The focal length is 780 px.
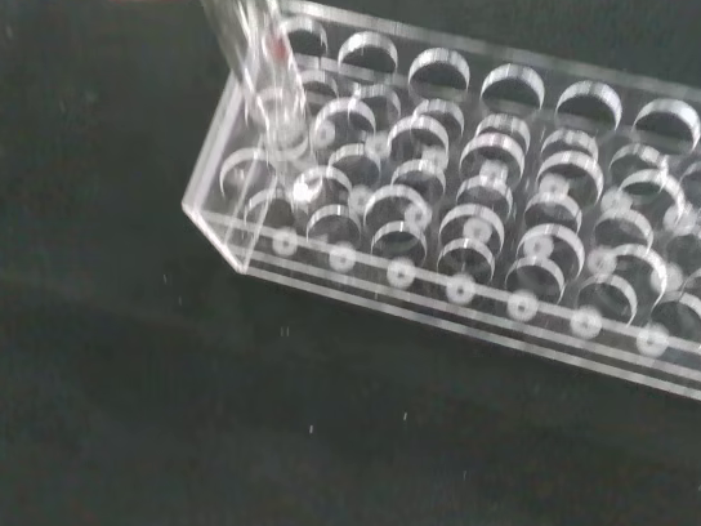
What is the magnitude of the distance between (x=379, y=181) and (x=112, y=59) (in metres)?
0.132

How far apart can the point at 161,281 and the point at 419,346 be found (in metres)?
0.106

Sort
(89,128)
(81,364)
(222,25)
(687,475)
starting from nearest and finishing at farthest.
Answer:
(222,25), (687,475), (81,364), (89,128)

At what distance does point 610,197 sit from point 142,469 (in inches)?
8.06

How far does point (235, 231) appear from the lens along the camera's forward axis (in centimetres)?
28.3

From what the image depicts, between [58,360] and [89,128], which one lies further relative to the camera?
[89,128]

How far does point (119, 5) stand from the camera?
1.167 feet

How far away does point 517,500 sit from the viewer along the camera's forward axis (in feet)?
0.922

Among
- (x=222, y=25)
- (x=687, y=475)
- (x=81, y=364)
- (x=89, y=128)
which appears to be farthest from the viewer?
(x=89, y=128)

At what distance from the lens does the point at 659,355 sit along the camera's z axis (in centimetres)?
28.9

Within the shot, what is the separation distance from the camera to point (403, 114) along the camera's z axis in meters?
0.317

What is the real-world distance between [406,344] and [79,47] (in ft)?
0.643

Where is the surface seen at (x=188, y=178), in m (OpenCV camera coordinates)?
(-0.067, -0.035, 0.329)

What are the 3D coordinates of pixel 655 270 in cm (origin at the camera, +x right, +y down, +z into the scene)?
(11.3, 0.3, 29.5)

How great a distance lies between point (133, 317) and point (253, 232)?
5.9 cm

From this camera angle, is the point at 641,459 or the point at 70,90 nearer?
the point at 641,459

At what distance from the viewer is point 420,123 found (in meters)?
0.315

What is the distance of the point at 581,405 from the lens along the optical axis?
289 mm

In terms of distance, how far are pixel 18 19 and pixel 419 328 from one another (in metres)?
0.227

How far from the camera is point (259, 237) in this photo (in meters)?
0.313

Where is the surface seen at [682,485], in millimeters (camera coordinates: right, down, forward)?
(117, 79, 279)

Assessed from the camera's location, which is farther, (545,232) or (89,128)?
(89,128)

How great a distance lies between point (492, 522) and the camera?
0.917 ft
